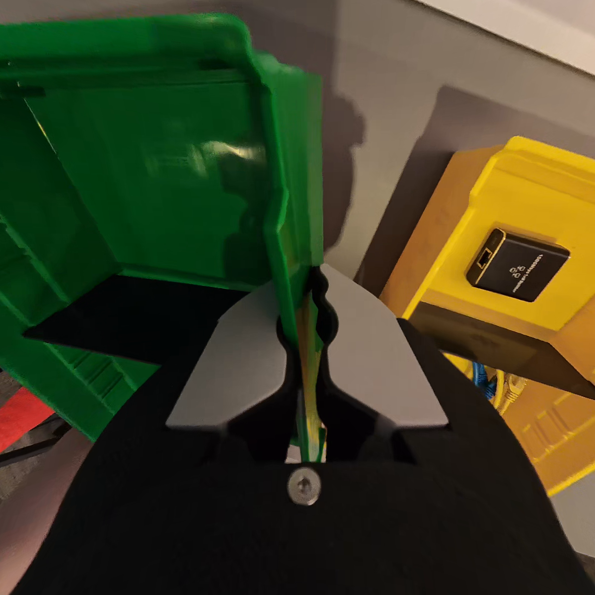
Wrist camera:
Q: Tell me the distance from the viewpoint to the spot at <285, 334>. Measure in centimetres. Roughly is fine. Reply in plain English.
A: Along the camera's viewing axis, the spot at <285, 334> is 10 cm out.
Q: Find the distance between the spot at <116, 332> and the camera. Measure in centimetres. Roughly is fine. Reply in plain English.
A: From the viewpoint of this photo, the spot at <116, 332> is 20 cm away.
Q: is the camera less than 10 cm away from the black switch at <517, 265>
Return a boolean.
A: false
